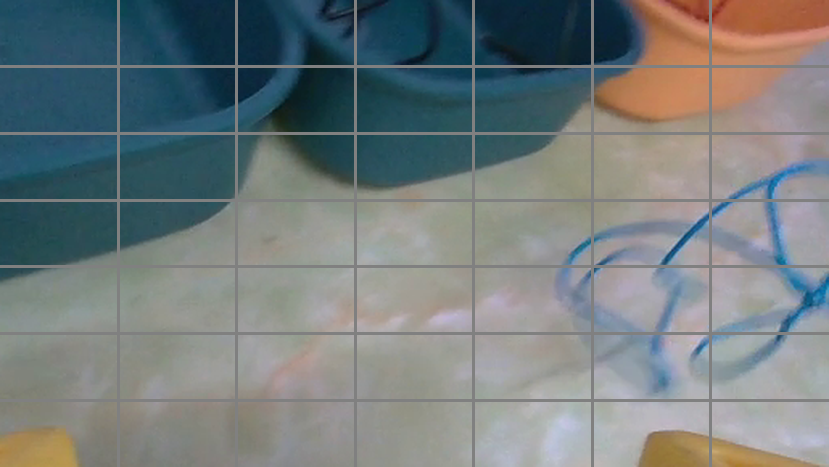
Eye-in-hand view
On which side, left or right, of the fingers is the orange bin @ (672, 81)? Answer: right
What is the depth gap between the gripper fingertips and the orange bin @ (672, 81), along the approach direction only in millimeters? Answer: 242 mm
